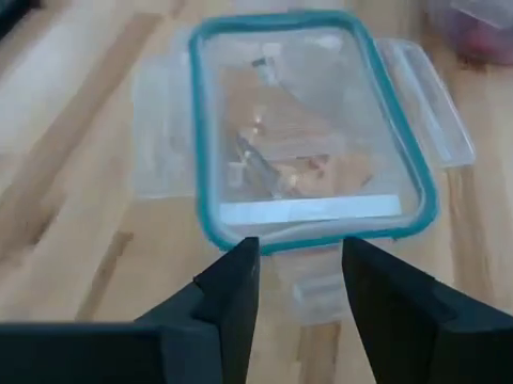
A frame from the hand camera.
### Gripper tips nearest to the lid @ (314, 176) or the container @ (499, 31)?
lid

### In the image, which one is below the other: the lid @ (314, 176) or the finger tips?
the finger tips

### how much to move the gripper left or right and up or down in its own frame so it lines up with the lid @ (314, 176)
2.0 cm right; 2.1 cm down

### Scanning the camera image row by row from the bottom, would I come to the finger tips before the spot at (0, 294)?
no

